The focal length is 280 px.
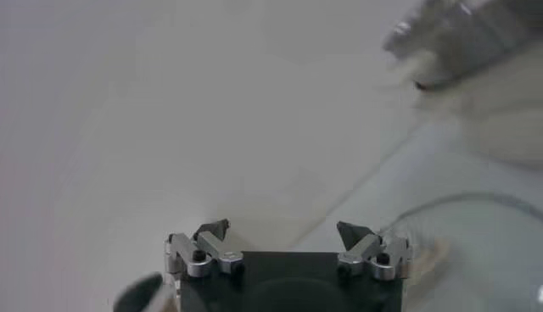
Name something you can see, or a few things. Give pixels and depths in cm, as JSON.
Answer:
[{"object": "cover", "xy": [484, 247], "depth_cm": 31.2}]

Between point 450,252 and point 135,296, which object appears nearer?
point 450,252

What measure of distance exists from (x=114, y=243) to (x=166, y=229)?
14.1 cm

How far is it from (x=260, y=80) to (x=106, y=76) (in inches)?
12.84

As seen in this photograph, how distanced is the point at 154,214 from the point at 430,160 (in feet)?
2.035

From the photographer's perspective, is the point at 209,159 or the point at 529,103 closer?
the point at 529,103

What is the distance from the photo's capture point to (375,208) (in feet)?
1.768

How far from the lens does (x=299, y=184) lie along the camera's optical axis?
0.678 meters

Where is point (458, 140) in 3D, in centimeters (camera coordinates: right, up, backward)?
(33.0, 3.0, -49.2)

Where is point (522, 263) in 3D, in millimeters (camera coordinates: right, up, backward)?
(245, -104, -271)

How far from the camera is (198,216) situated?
0.689 metres

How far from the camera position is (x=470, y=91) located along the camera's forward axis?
30.3cm

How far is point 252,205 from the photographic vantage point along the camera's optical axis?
68.6 centimetres

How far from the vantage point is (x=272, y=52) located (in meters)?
0.596

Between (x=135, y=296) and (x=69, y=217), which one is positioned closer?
(x=135, y=296)

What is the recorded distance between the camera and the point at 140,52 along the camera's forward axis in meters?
0.579

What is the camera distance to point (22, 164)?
62.9 cm

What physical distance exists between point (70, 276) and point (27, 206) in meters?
0.212
